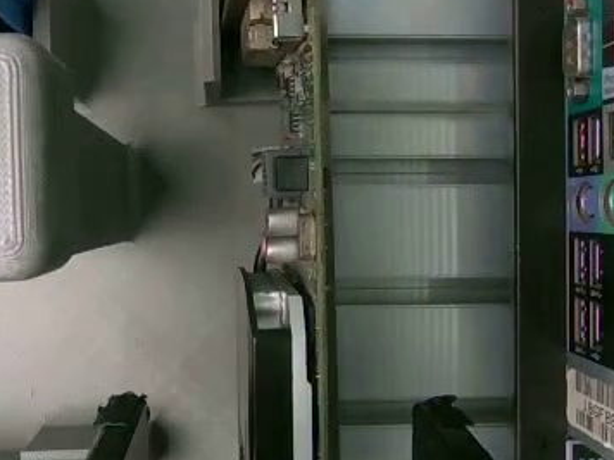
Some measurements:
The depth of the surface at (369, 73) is 22.6 centimeters.
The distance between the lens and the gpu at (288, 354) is 14.2 centimeters.
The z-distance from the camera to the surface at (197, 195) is 21.6 centimeters.
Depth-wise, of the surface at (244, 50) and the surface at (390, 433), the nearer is the surface at (244, 50).
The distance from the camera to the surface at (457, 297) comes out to 23.0 centimeters.
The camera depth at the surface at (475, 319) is 23.1 centimeters.
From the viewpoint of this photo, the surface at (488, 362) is 23.2 centimeters away.
